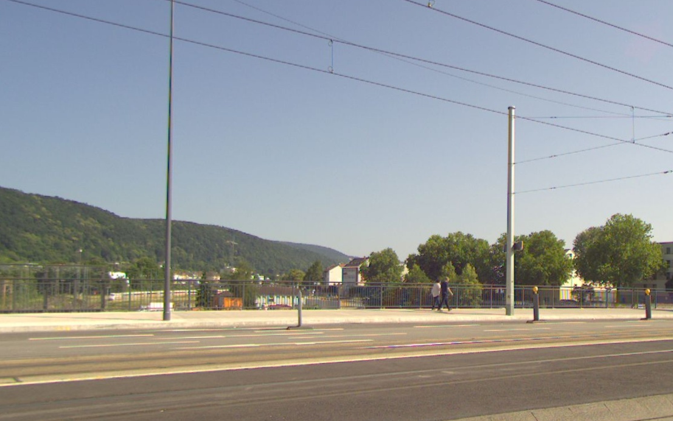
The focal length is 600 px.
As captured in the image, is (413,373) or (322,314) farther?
(322,314)

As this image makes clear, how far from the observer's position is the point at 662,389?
6458 millimetres

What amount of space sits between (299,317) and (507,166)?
501 inches

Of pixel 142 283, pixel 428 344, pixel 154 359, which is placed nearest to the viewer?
pixel 154 359

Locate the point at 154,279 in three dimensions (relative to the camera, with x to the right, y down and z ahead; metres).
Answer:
(-7.56, 2.82, 26.03)

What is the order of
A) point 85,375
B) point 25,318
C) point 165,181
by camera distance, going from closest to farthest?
point 85,375 → point 25,318 → point 165,181

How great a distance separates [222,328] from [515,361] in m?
11.2

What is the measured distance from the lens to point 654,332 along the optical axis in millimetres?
13470

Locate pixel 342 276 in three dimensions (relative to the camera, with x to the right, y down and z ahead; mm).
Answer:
(339, 3146, 29424)

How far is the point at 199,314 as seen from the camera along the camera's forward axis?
22.6m

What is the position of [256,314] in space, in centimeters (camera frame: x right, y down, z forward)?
(-298, 377, 2276)

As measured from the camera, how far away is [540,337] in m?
12.3

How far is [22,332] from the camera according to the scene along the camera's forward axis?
16949 millimetres

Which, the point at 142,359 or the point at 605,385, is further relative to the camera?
the point at 142,359

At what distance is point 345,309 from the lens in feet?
85.5

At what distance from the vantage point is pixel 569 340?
37.2ft

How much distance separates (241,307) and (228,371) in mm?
18790

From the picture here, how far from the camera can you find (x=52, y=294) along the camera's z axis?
24.6m

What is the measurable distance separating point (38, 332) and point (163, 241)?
5.82 m

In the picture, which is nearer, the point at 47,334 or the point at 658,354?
the point at 658,354

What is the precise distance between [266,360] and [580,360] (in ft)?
15.6

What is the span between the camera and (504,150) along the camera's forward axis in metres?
28.8

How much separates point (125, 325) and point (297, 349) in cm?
1118
